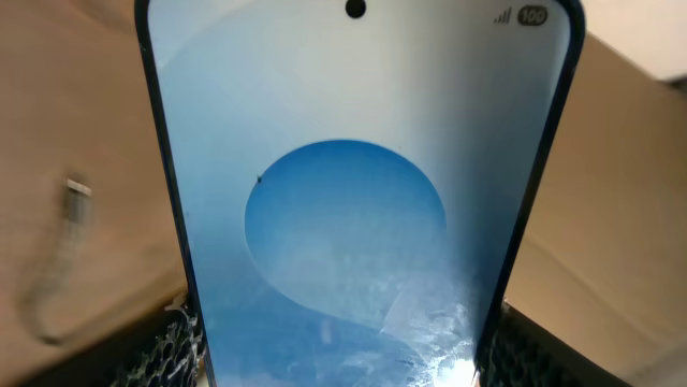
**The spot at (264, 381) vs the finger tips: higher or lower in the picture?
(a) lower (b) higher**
a

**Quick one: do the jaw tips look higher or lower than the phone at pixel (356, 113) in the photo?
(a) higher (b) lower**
b

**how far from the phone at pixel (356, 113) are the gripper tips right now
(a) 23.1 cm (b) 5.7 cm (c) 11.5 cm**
b

